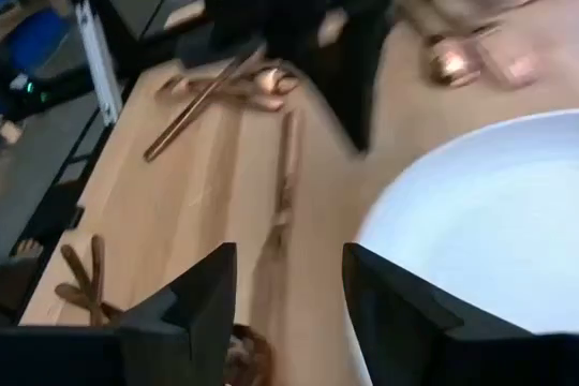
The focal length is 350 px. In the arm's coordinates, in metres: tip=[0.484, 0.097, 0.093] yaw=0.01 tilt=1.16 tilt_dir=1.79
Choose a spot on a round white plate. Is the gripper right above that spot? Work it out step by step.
Round white plate: at (483, 220)
Spot straight below the gripper: (360, 349)
Gap right in the image ~ 0.076 m
Gap up in the image ~ 0.051 m
Image right, in the arm's axes = (cos(yaw), sin(yaw)) = (cos(0.01), sin(0.01)) = (1.000, 0.010)
Image up, in the arm's axes = (-sin(yaw), cos(yaw)) = (-0.010, 1.000)
Move = gap right * image right + gap up * image up = 0.076 * (1.000, 0.010) + 0.051 * (-0.010, 1.000) = (0.075, 0.052) m
Target = tip + move = (0.484, 0.097) + (0.075, 0.052) = (0.559, 0.149) m
Distance to move = sqrt(0.075**2 + 0.052**2) = 0.091 m
Lined up (within 0.02 m)? 0.091 >= 0.02, so no
